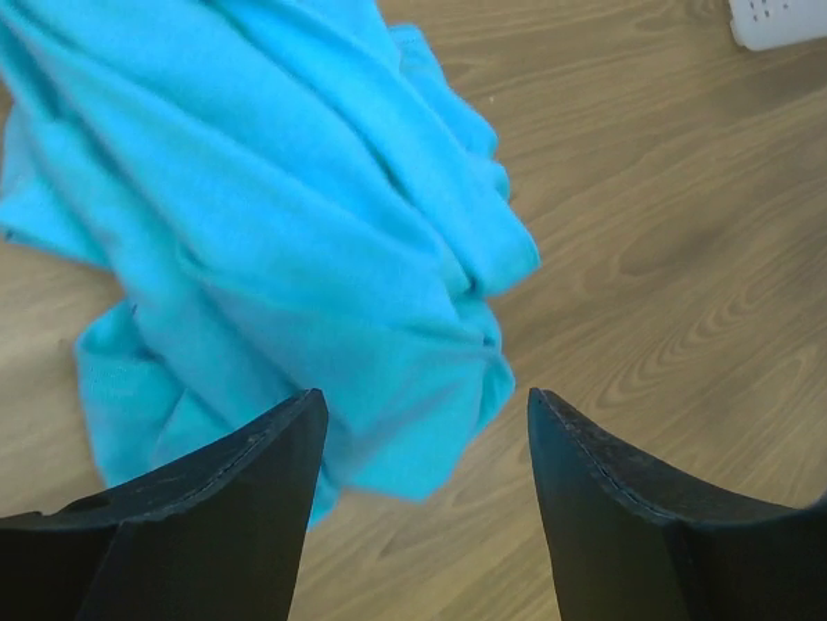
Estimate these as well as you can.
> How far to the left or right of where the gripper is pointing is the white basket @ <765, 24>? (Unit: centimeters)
Right by 24.2 cm.
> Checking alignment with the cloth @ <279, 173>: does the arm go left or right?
Left.
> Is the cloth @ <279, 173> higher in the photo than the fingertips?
Yes.
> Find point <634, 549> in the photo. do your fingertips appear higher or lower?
Higher.
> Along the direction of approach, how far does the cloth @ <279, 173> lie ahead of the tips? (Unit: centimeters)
6.9 cm.
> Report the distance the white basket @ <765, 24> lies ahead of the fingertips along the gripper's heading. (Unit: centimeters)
34.7 cm.
